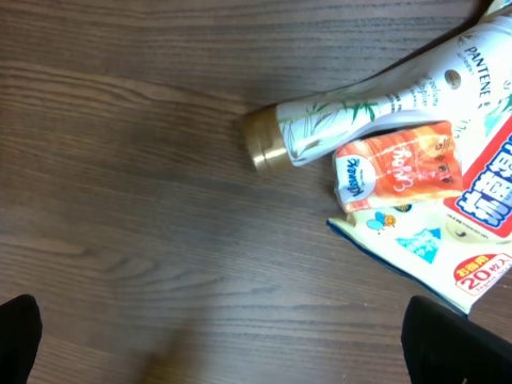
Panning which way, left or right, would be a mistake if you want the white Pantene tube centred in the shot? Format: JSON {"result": "left"}
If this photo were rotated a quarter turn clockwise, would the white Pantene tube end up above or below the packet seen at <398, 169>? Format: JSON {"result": "below"}
